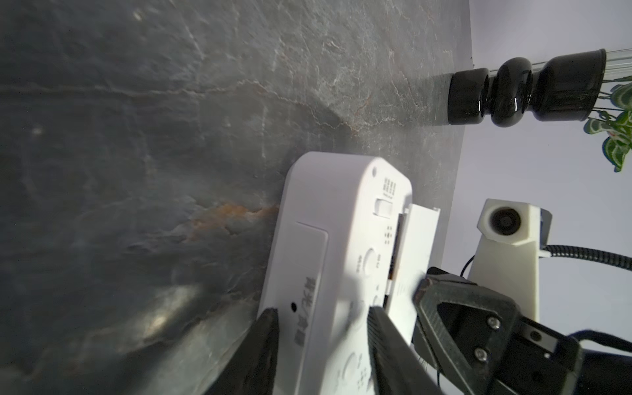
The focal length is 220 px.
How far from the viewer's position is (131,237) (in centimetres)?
7.1

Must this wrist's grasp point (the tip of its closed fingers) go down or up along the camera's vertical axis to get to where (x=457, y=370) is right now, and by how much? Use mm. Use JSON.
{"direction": "down", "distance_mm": 38}

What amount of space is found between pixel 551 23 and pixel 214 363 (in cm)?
80.3

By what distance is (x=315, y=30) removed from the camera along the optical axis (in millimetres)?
121

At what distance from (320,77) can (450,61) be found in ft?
1.208

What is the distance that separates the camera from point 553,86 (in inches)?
12.78

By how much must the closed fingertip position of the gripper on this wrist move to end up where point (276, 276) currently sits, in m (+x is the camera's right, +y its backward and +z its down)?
(-0.019, -0.006, -0.015)

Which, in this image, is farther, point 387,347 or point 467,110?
point 467,110

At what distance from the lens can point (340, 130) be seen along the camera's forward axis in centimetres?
15.2

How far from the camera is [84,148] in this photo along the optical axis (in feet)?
0.197

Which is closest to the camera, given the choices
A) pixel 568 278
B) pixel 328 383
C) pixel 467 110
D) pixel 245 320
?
pixel 328 383

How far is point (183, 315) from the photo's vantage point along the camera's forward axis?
0.086 meters

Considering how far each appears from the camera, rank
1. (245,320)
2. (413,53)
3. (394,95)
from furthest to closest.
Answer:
1. (413,53)
2. (394,95)
3. (245,320)

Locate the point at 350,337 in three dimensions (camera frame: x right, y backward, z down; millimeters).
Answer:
(13, -93, 56)

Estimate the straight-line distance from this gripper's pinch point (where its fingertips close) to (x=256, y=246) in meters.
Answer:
0.043

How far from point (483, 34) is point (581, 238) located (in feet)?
1.670

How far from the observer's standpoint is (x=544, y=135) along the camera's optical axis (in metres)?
0.566

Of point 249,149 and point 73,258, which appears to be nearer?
point 73,258

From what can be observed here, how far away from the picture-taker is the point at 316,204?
9.8cm

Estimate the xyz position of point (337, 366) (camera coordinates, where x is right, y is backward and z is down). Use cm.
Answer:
(0.8, -8.9, 6.5)

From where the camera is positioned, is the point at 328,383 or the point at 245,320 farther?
the point at 245,320

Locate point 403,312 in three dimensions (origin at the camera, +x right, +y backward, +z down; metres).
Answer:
(0.049, -0.129, 0.064)

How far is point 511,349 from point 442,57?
35.7cm

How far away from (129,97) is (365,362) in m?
0.135

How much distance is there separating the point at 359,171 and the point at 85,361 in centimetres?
10.5

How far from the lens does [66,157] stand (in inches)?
2.28

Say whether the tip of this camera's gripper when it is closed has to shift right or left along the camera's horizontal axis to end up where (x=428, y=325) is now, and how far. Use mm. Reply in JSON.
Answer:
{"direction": "right", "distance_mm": 59}
